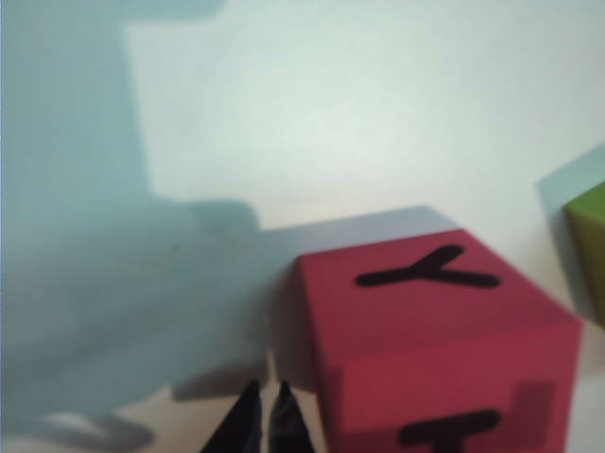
Estimate the distance that separates the surface at <469, 148> and the surface at <373, 159>. (in centimetres) A rough figure will do. -> roughly 3 cm
Compute the depth of the surface at <588, 185> in camera coordinates. (in centimetres) A rough figure will do. -> roughly 13 cm
distance camera the surface at <313, 287>
(in centimetres) A rough figure will do. -> roughly 10 cm
What's the camera's distance to the surface at <317, 396>, in centimetres? A rough figure will do. -> roughly 14 cm
From the surface at <317, 396>, how far is the surface at <185, 180>, in centimetres? A rough figure will do. -> roughly 8 cm
